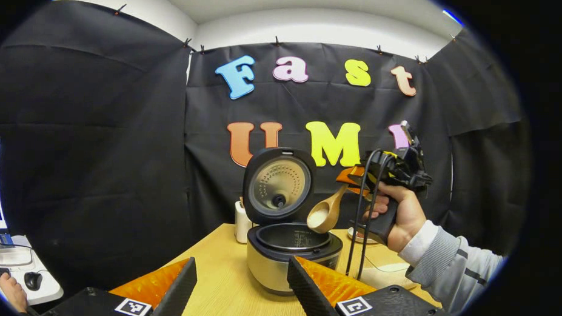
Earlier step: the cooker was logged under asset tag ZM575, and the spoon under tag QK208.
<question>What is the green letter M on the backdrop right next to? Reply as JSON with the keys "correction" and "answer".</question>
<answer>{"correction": "The letter M is yellow, not green.", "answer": "It is right next to a letter I."}</answer>
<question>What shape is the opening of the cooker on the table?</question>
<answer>The opening of the cooker is round.</answer>
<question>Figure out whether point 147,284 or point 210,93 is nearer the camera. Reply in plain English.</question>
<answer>Point 147,284 is in front.</answer>
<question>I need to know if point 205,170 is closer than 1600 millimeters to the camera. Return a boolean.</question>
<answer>true</answer>
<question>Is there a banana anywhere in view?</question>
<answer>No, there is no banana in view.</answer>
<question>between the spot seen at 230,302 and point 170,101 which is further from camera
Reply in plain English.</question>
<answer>Point 170,101 is farther.</answer>
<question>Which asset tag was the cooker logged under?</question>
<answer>Asset tag ZM575</answer>
